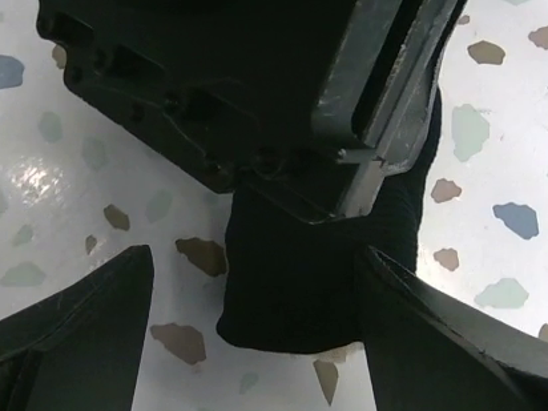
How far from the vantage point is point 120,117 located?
0.312ft

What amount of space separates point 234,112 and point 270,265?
8.1 centimetres

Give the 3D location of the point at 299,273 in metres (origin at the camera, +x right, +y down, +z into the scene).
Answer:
(0.007, 0.019, 0.151)

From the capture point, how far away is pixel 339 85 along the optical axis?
67 mm

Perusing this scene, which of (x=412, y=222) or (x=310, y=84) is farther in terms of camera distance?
(x=412, y=222)

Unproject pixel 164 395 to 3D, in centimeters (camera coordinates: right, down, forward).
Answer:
(-3.8, 6.6, 18.0)

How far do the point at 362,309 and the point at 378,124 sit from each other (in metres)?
0.076

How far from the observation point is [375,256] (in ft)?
0.445

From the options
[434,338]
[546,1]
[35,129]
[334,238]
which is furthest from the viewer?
[546,1]

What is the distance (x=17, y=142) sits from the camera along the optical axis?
167mm

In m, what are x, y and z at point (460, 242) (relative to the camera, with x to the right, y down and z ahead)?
(0.067, 0.013, 0.191)

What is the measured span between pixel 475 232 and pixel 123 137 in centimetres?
12.9

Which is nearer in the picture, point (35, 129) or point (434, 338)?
point (434, 338)

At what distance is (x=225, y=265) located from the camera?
18.0cm

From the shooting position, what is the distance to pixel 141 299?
0.133 meters

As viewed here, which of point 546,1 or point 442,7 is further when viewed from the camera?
point 546,1

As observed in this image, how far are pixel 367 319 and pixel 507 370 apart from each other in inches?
2.76

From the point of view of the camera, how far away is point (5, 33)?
16.4 cm

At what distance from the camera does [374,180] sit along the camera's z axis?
78 millimetres

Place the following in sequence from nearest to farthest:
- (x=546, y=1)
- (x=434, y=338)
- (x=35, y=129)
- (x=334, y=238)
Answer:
(x=434, y=338), (x=334, y=238), (x=35, y=129), (x=546, y=1)

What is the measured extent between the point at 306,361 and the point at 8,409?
133 millimetres

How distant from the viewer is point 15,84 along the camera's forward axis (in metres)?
0.166

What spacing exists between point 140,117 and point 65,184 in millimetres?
90
